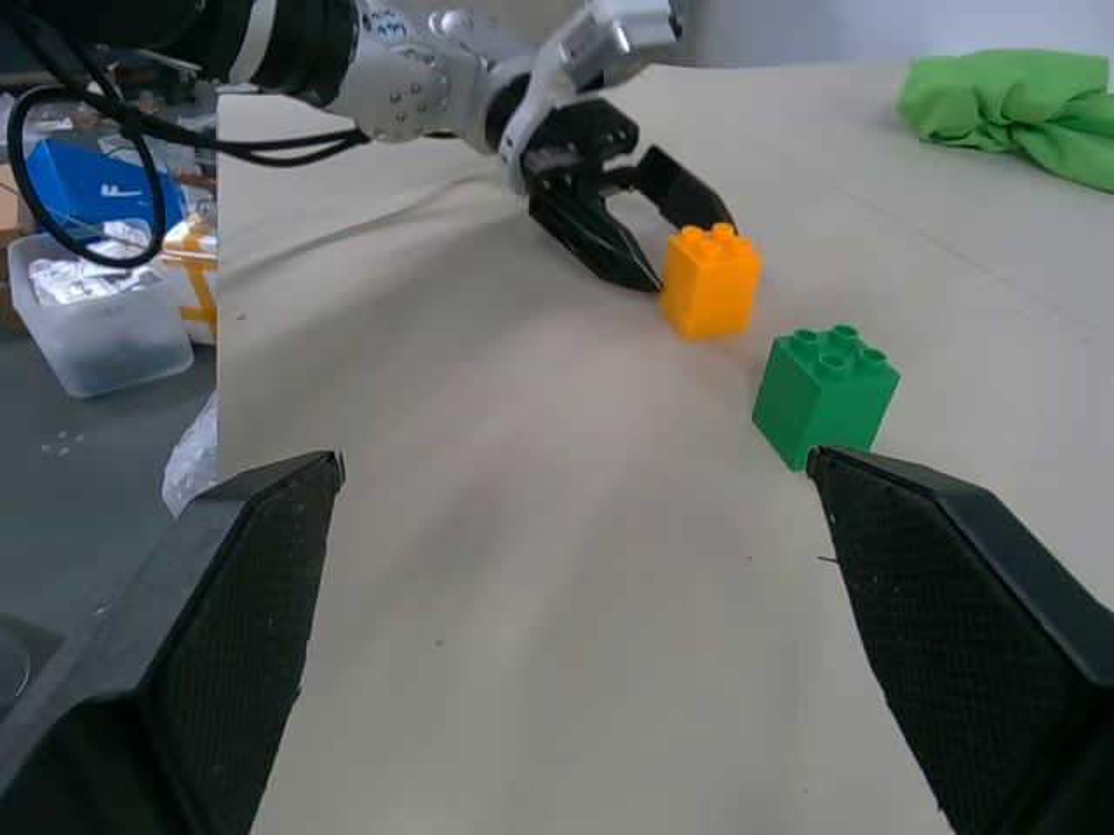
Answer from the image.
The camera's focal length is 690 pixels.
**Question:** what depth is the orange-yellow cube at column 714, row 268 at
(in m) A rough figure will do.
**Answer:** 0.29

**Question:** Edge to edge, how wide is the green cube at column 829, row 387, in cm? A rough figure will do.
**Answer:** 4

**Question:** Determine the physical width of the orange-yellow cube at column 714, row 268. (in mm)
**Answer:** 41

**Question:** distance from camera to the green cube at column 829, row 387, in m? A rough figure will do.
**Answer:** 0.23

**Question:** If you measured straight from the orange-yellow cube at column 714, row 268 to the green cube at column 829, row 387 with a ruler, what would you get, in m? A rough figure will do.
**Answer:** 0.09

